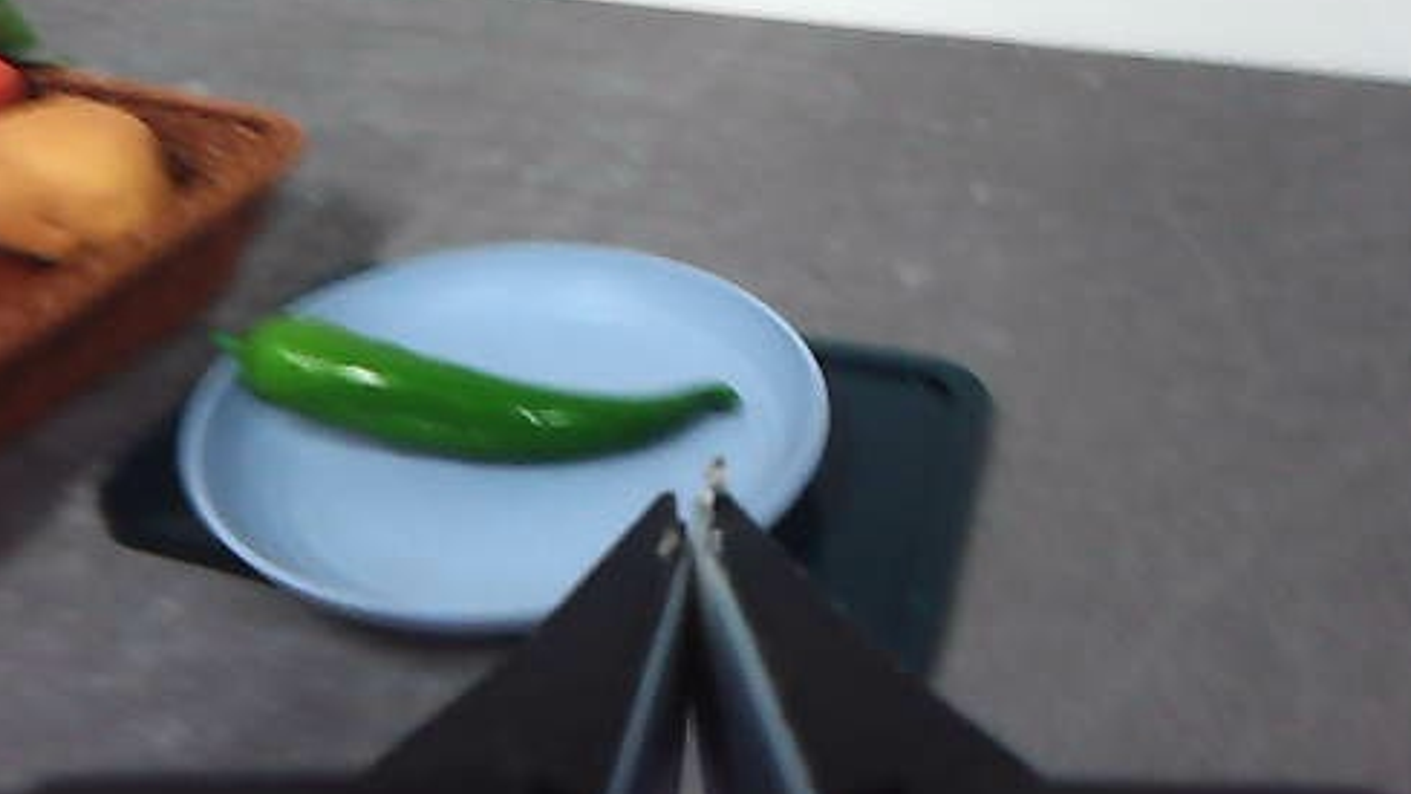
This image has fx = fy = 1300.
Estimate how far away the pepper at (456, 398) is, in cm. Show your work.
Actual span ≈ 14.0 cm
Opposite edges: (236, 363), (666, 433)
Span in the image = √((666 - 236)² + (433 - 363)²) = 436 px
Depth = focal length · actual span / span in the image = 1300 · 14.0 / 436 = 41.7 cm
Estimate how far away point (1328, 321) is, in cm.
50.5
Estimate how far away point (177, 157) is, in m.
0.53
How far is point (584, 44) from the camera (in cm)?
76.2
